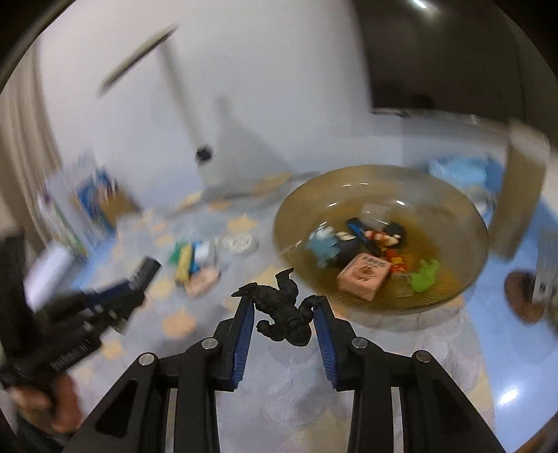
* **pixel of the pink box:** x=364, y=276
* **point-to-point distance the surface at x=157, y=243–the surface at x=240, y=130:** 31.2cm.
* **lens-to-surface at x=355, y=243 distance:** 24.3cm.
